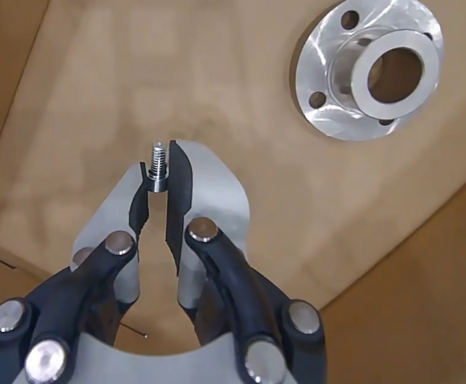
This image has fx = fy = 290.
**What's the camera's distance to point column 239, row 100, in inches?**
Somewhere near 4.6 in.

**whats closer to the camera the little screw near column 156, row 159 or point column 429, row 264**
The little screw near column 156, row 159 is nearer the lens.

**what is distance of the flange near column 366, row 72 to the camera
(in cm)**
It's roughly 10.0 cm from the lens.

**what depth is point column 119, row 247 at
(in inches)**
The camera is 3.1 in from point column 119, row 247.

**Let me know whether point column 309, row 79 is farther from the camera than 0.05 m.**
yes

